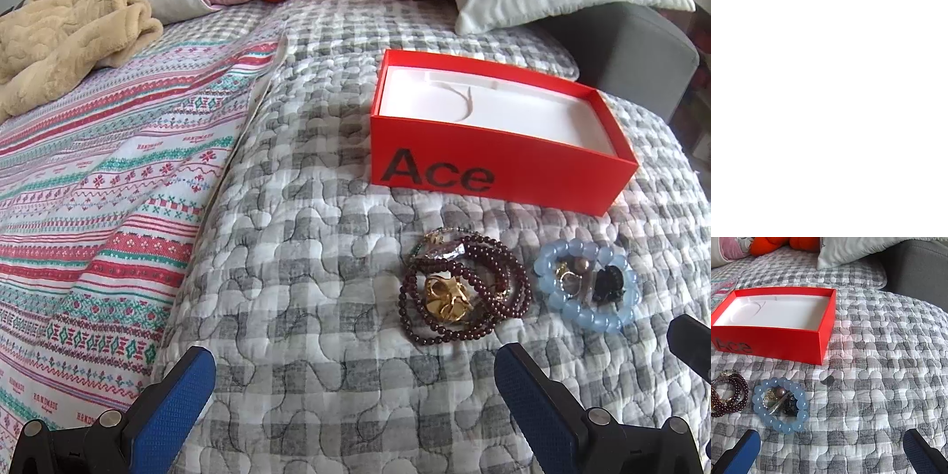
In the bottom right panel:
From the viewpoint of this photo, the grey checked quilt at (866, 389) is 7.5 in away.
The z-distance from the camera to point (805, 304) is 9.2 in.
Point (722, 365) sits 8.7 in from the camera.
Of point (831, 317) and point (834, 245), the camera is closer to point (831, 317).
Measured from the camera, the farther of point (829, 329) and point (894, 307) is point (894, 307).
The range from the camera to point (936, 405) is 6.9 in.
